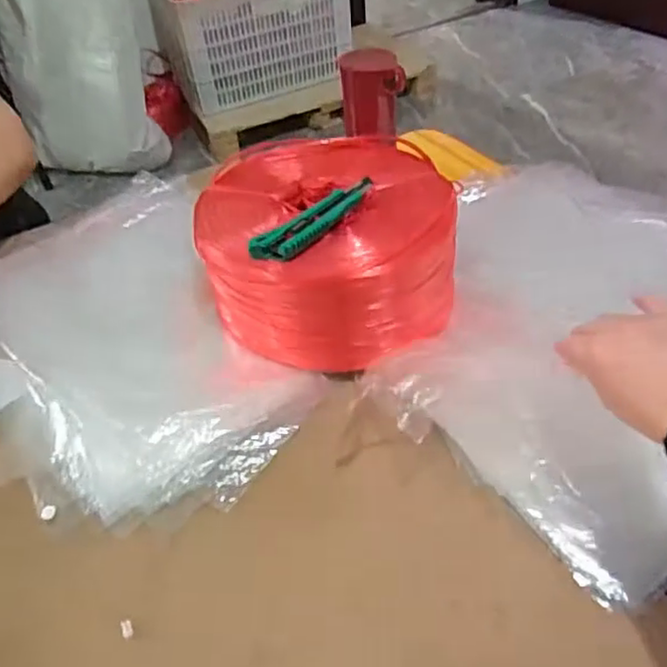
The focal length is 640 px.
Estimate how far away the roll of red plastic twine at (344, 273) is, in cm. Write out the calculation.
Opposite edges: (194, 247), (455, 247)
Actual size ≈ 29.2 cm
Size in pixels = 455 - 194 = 261 px
Depth = focal length · actual size / size in pixels = 640 · 29.2 / 261 = 71.6 cm
